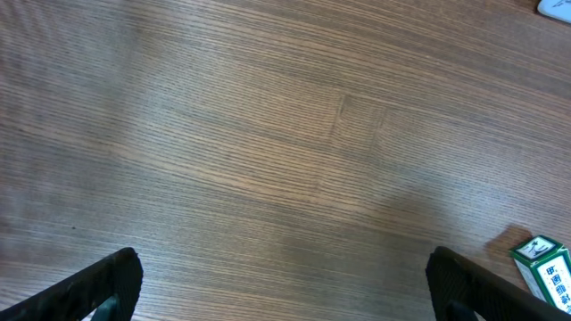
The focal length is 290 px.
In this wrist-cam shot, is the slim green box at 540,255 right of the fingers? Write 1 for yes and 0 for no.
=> 1
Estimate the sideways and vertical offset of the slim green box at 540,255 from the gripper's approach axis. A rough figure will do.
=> 22 cm to the right, then 11 cm down
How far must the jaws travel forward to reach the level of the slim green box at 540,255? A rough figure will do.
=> 12 cm
